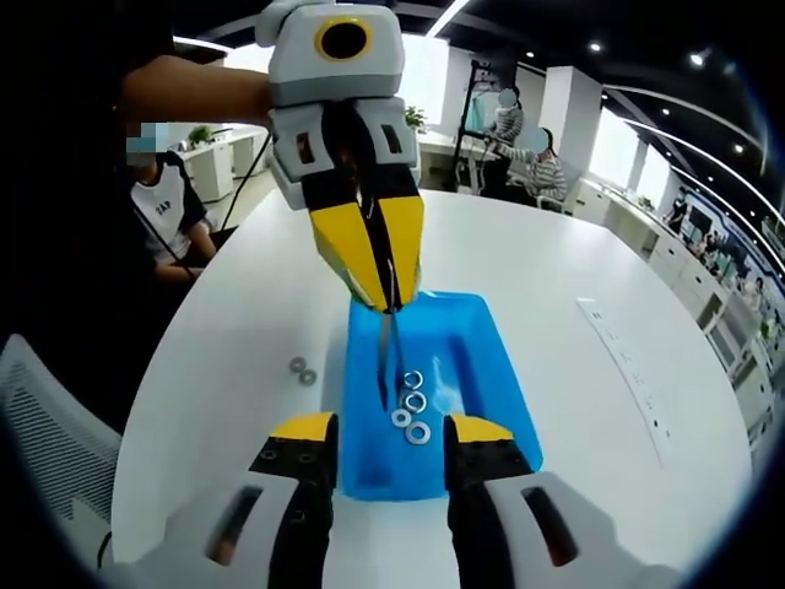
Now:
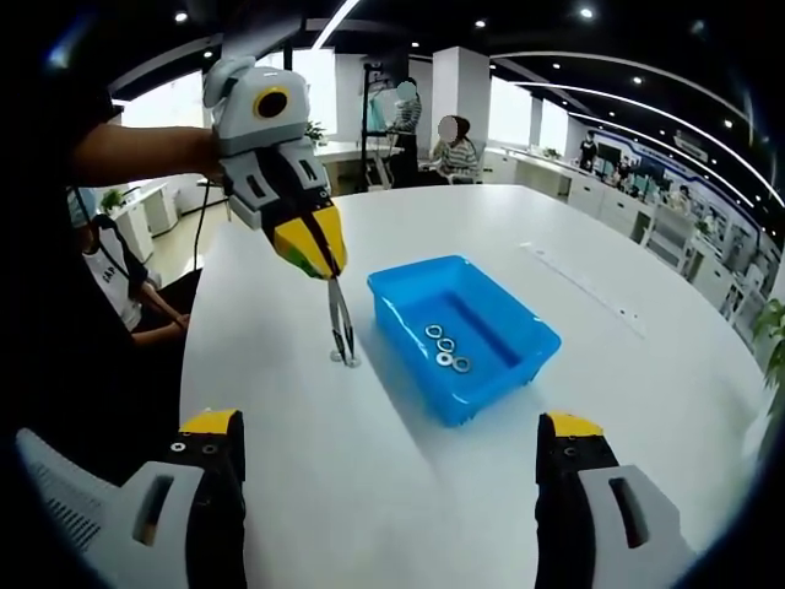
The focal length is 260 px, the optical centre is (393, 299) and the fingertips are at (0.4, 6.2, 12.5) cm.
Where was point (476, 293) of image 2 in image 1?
[482, 348]
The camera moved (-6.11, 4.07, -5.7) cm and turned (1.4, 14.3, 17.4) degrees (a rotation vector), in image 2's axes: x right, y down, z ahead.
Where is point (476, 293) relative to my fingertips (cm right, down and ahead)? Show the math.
In image 1: (482, 348)
Lens distortion: small
Corrected for the turn = (482, 348) rotated by (-1.4, -14.3, -17.4) degrees = (426, 334)
Parallax in x = 426 - 476 = -50 px
Pixels from centre = 426 - 393 = 33 px
Depth = (focal length × move right - pixels from centre × move ahead) / parallax = (260 × (-6.11) - 33 × (-5.7)) / (-50) = (-1588.6 - (-188.1)) / (-50) = -1400.5 / (-50) = 28.0 cm
Right of the camera ≈ 9.2 cm
Down from the camera ≈ -0.7 cm
Offset = (right, down, depth) - fingertips = (9.2, -0.7, 28.0) - (0.4, 6.2, 12.5) = (8.8, -6.9, 15.5) cm
Between the fingers? no
